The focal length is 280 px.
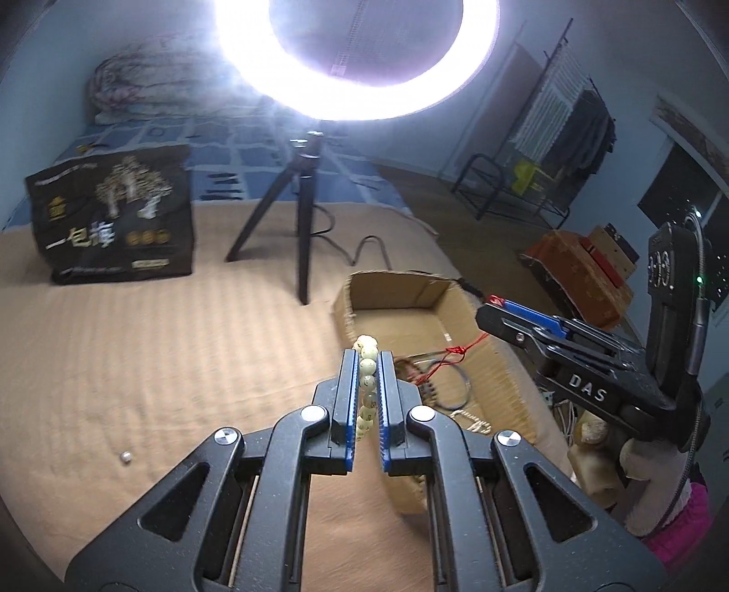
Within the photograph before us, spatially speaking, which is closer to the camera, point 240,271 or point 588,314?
point 240,271

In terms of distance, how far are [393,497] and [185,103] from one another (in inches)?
43.62

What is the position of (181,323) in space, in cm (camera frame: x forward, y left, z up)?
(26.1, 20.4, -4.0)

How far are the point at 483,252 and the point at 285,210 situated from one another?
48.93 inches

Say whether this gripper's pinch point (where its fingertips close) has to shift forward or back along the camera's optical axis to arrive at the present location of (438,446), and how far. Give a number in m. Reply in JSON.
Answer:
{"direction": "back", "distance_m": 0.068}

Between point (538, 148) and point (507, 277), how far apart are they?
3.654ft

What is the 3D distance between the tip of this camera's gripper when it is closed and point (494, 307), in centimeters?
9.7

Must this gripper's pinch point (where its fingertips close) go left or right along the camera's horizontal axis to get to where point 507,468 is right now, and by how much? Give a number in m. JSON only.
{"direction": "right", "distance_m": 0.034}

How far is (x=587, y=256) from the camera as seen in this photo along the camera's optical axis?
1.356 meters

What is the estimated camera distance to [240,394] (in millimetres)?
238

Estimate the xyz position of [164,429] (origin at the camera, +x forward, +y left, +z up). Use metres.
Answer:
(0.182, 0.182, -0.129)

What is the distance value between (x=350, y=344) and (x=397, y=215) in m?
0.406

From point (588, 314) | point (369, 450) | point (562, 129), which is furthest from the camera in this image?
point (562, 129)

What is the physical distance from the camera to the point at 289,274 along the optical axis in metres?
0.371

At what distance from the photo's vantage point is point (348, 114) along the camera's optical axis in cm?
23.8

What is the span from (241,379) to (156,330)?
0.375 feet

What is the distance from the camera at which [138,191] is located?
21.7 cm

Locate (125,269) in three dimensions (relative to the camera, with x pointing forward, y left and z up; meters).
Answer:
(0.250, 0.294, 0.022)

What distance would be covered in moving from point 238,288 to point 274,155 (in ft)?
1.581

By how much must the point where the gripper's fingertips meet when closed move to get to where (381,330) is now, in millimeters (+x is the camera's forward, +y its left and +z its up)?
(219, -20, -19)

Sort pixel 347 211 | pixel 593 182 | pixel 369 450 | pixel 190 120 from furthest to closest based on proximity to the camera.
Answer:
pixel 593 182
pixel 190 120
pixel 347 211
pixel 369 450

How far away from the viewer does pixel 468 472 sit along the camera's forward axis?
0.051 m

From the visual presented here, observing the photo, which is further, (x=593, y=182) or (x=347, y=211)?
(x=593, y=182)

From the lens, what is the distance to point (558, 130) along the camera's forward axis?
147.8 cm

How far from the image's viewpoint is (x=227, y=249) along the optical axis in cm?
35.9

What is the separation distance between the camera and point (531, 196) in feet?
6.212

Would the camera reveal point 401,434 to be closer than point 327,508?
Yes
